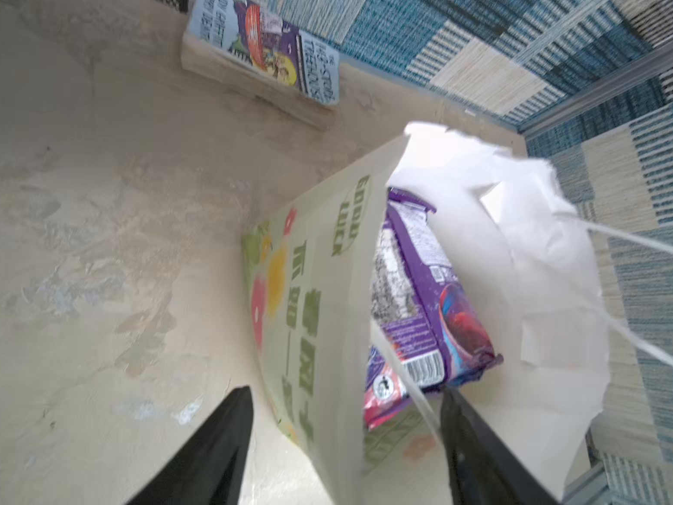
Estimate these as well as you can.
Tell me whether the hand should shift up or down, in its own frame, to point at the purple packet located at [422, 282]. Down.
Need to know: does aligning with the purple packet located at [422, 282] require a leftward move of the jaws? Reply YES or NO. NO.
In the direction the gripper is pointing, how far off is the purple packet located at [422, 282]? 4.1 in.
